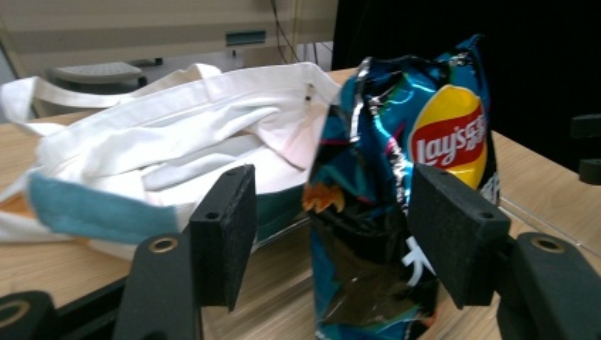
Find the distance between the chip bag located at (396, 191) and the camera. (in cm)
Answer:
Approximately 12.5 cm
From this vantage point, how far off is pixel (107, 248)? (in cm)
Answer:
Approximately 23.9 cm
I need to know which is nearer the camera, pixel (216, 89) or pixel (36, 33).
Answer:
Pixel (216, 89)
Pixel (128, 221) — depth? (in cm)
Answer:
Approximately 18.0 cm
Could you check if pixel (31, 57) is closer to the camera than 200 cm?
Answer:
Yep
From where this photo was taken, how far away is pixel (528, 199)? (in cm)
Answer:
Approximately 39.7 cm
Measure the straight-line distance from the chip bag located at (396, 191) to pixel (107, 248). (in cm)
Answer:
Approximately 22.9 cm
